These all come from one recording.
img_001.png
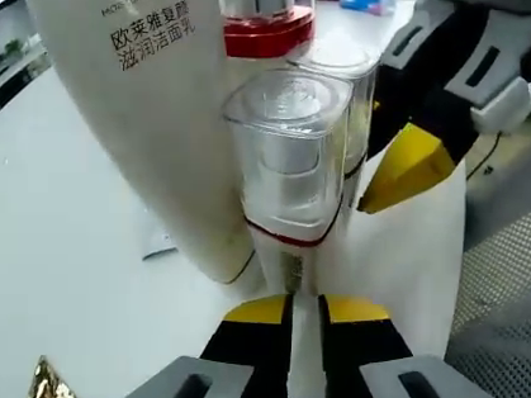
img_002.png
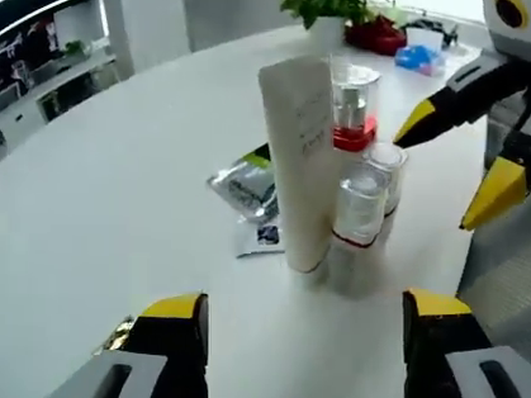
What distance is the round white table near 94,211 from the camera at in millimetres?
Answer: 340
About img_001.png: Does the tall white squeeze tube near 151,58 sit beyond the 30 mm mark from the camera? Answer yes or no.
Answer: Yes.
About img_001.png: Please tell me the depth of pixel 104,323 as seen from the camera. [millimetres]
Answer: 144
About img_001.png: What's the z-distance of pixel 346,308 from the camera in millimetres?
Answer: 91
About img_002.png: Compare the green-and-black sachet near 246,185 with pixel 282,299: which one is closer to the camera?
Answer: pixel 282,299
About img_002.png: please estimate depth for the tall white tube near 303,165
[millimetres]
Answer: 136
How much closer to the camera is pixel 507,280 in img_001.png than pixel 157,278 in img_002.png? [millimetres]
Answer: 131
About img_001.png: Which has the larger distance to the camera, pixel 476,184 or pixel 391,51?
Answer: pixel 476,184
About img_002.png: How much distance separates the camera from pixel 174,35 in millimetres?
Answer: 2317
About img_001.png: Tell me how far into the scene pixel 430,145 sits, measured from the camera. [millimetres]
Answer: 91
